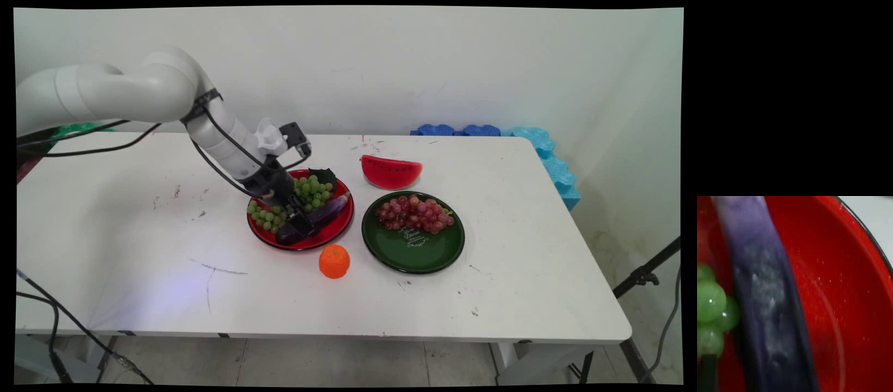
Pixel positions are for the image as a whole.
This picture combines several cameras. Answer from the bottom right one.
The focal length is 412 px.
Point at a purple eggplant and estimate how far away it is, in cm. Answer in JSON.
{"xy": [764, 308], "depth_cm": 20.4}
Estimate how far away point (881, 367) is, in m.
0.222
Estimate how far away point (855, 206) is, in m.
0.250
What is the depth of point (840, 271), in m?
0.232
